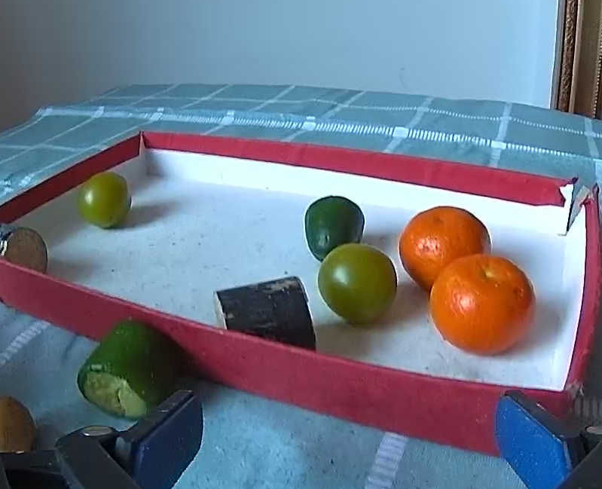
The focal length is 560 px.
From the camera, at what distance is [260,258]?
307 millimetres

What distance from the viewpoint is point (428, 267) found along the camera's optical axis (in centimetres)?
25.9

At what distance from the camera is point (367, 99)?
2.111 feet

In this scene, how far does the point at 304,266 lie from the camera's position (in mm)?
299

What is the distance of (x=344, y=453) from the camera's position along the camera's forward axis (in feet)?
0.611

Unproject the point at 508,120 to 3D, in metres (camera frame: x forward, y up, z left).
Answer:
(0.558, 0.133, -0.216)

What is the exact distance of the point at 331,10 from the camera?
856mm

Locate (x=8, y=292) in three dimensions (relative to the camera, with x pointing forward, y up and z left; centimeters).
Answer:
(26.4, -2.4, 15.2)

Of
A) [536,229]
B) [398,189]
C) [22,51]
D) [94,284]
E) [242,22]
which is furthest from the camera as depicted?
[22,51]

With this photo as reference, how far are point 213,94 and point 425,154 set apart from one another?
1.125 ft

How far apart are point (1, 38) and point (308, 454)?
107.9 centimetres

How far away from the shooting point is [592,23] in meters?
0.718

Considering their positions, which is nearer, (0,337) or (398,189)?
(0,337)

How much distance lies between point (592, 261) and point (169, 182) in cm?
29.6

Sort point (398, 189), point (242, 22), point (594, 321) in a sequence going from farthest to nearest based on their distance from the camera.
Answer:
point (242, 22) → point (398, 189) → point (594, 321)

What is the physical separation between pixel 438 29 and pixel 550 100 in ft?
0.696

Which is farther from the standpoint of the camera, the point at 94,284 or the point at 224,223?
the point at 224,223

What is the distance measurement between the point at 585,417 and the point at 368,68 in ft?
2.580

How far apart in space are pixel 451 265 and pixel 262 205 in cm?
16.2

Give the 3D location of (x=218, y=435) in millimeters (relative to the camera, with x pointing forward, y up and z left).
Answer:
(196, -69, 31)

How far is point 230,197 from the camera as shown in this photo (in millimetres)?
379

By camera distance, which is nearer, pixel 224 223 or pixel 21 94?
pixel 224 223

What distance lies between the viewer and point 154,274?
11.64 inches
